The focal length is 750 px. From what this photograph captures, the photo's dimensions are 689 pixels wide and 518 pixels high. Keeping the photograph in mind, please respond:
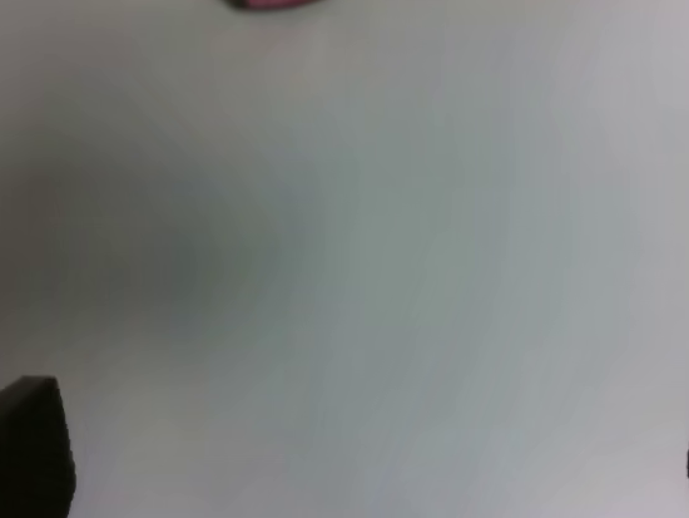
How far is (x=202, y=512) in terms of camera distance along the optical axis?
0.33 meters

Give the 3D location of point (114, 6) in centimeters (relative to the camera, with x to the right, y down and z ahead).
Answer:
(-11.6, -12.7, 38.7)

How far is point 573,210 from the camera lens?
35.2cm

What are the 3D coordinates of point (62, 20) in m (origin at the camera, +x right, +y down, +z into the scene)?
(-0.142, -0.120, 0.387)

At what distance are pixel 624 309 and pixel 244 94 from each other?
0.21 m

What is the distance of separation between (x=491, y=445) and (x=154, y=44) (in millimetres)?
251

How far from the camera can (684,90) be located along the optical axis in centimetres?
36.5

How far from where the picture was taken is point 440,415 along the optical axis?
331mm

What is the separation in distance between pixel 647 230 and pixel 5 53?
1.064 feet

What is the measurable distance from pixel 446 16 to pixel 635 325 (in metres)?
0.18

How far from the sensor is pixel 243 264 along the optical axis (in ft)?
1.15

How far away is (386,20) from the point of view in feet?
1.25

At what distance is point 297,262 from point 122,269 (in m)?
0.08

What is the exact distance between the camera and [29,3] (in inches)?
15.39

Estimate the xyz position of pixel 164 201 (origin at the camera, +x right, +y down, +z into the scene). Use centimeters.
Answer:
(-8.5, -2.7, 36.1)

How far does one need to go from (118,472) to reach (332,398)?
0.10 metres

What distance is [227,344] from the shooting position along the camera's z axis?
342mm

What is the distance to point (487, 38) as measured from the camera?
1.235 ft
